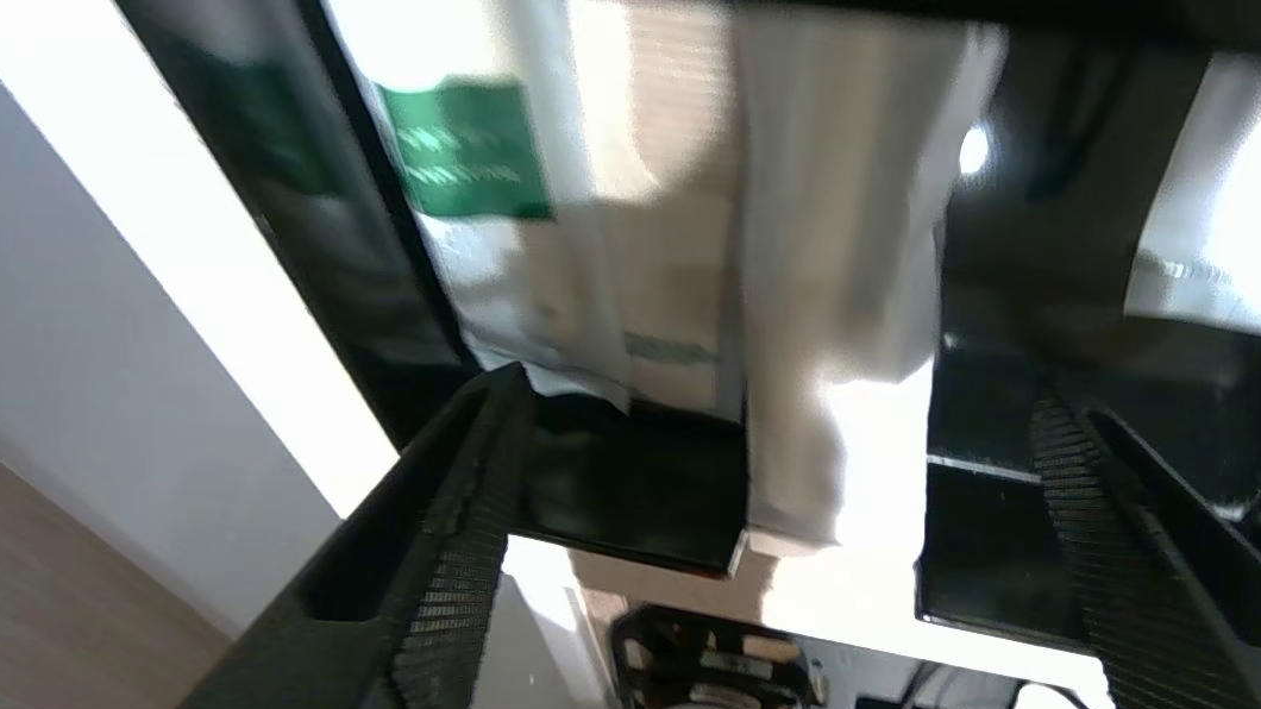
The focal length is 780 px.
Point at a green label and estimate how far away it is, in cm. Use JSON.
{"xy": [463, 150], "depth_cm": 13.5}
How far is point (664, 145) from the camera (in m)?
0.132
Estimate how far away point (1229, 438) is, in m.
0.169
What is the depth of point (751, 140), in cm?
12.6
